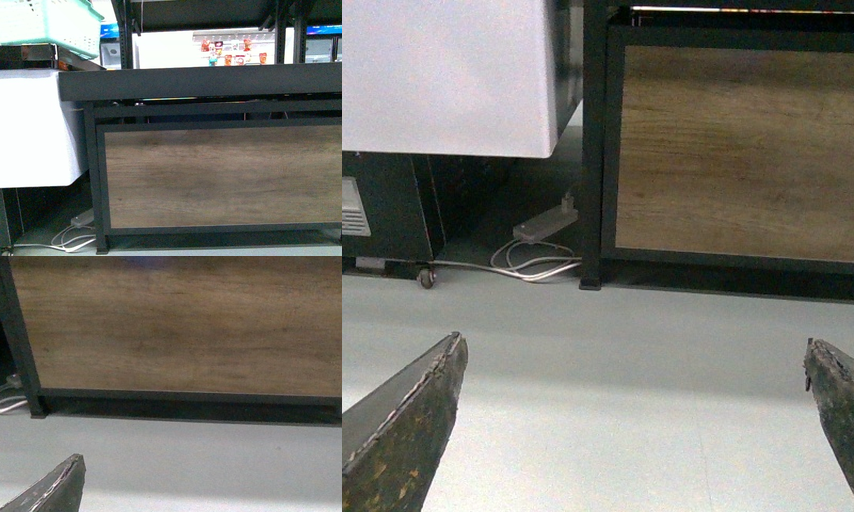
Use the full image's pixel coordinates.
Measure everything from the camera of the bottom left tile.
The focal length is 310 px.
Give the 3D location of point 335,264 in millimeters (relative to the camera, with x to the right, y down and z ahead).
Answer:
(379, -277, 699)

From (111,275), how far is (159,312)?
0.14 meters

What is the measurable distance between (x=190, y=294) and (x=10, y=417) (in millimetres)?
730

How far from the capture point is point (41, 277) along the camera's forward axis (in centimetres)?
80.7

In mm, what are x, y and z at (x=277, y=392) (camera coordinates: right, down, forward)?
(310, 25, 882)

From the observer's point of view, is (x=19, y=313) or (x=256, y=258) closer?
(x=256, y=258)

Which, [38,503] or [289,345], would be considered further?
[289,345]

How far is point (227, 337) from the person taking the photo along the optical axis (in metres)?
0.82

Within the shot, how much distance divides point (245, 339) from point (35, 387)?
0.66m

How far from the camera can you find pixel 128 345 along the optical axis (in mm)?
869

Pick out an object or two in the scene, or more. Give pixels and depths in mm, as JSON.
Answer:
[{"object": "shelf", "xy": [206, 315], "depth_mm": 797}]

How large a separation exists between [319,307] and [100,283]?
1.792 ft

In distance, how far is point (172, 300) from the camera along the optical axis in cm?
79.0

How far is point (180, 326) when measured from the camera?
821mm

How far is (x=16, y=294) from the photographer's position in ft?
2.76

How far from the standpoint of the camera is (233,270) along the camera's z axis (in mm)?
736

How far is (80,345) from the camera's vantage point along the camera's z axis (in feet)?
2.92
